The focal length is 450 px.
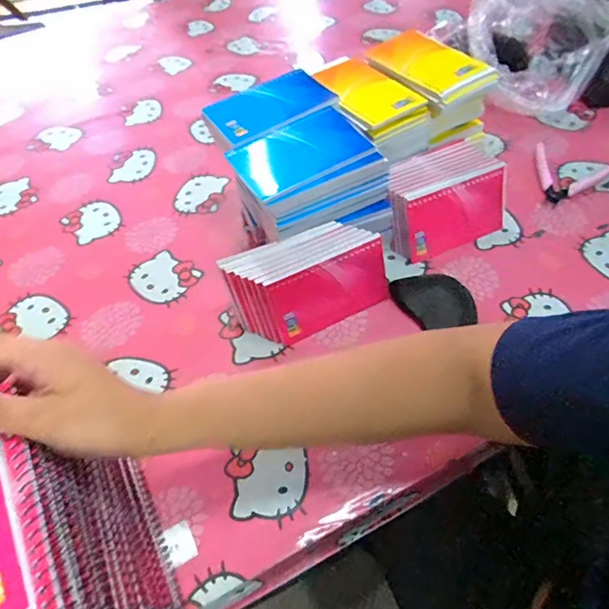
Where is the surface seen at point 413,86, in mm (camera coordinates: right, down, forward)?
(121, -243, 501)

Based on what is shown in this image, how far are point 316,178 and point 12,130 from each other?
0.641 m

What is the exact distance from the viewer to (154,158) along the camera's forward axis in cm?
69.3

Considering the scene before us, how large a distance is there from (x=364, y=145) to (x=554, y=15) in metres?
0.461

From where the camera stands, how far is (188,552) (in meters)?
0.369

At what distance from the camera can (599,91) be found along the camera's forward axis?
2.281 feet

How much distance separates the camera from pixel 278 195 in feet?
1.433

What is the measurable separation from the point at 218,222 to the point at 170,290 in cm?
12.1

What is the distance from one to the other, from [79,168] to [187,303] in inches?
13.47

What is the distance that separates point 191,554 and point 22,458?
18.7 cm

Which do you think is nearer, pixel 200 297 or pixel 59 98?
pixel 200 297

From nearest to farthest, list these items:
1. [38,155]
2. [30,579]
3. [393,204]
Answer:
1. [30,579]
2. [393,204]
3. [38,155]

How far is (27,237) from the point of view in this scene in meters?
0.608

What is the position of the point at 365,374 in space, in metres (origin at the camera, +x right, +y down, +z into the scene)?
(0.041, 0.046, 0.296)

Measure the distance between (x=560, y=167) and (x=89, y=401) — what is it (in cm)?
65.0

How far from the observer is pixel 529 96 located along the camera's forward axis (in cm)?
67.6

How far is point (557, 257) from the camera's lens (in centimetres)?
52.6

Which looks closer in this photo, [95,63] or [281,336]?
[281,336]

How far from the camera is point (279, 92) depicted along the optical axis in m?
0.494

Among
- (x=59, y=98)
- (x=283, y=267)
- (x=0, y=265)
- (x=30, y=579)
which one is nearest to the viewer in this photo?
(x=30, y=579)

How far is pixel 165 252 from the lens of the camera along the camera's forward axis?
0.573 metres

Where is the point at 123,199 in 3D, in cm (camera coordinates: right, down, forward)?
(-25.8, -15.0, 64.1)

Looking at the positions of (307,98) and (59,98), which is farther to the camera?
(59,98)
